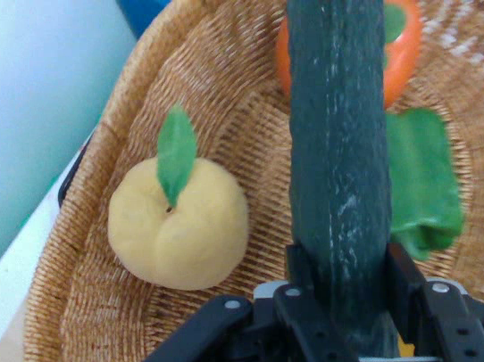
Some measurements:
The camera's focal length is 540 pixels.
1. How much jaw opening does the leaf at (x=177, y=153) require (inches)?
0.8 in
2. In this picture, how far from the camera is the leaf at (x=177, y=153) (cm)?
29.2 cm
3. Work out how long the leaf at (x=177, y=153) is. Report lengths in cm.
5.4 cm
